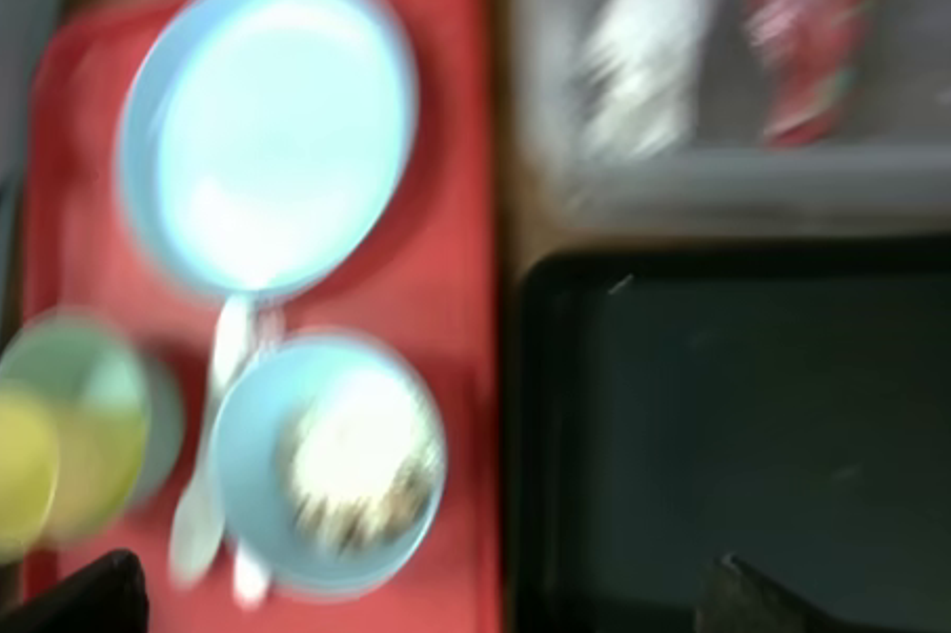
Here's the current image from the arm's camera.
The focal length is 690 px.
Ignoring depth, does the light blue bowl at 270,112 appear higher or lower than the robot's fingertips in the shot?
higher
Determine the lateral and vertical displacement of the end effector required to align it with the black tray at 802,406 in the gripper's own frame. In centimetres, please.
right: 16.2 and down: 7.7
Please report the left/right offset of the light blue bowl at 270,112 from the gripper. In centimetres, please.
left: 8.8
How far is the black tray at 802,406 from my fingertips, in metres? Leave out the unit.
0.255
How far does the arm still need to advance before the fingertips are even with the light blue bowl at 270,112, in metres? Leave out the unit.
0.333
